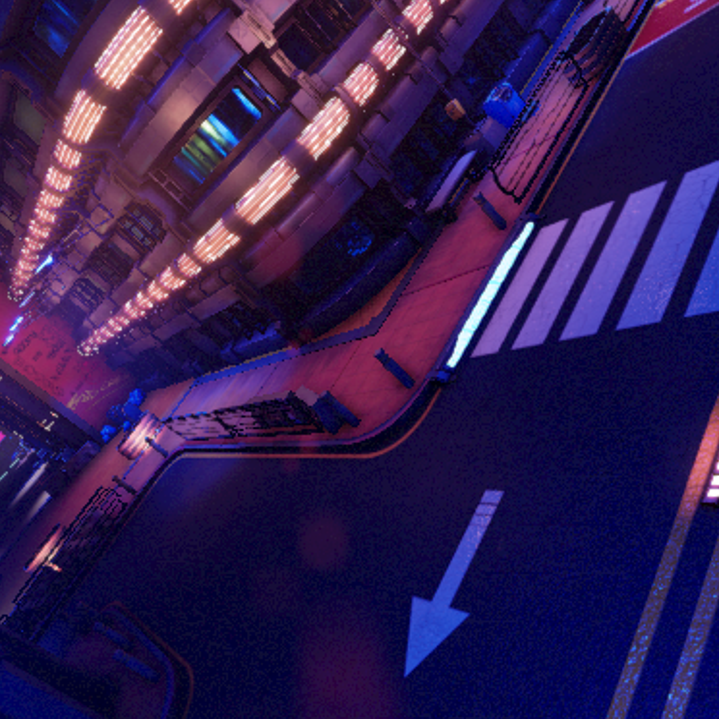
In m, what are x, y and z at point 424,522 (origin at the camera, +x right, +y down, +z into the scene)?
(1.00, 2.65, 10.00)

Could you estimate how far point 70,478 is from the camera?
115ft

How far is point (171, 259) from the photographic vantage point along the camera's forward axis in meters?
20.7

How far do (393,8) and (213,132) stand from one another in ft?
22.9

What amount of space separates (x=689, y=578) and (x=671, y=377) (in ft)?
9.73

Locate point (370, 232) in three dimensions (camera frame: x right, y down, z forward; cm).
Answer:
(22, -373, 1877)

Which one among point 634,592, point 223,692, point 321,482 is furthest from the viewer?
point 321,482

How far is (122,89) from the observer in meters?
15.5

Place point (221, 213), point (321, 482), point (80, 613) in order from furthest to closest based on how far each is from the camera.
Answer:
point (80, 613)
point (221, 213)
point (321, 482)

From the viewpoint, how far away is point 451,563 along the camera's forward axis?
29.3 feet

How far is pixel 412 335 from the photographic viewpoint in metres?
14.8

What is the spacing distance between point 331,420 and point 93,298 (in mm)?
19152

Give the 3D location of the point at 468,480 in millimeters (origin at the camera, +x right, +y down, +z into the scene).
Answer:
(1692, 1946, 9985)

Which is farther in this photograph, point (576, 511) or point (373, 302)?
point (373, 302)

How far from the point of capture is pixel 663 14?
1806cm

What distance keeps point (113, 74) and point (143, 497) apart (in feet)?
47.1

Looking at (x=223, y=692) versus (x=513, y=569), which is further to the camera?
(x=223, y=692)

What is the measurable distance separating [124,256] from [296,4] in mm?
11530

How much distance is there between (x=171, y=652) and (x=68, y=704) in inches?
91.9

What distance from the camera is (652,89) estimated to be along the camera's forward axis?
1527 cm

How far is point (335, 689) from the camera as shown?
8.74m

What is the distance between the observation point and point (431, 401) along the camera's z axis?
492 inches

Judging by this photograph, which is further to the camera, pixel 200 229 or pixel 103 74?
pixel 200 229
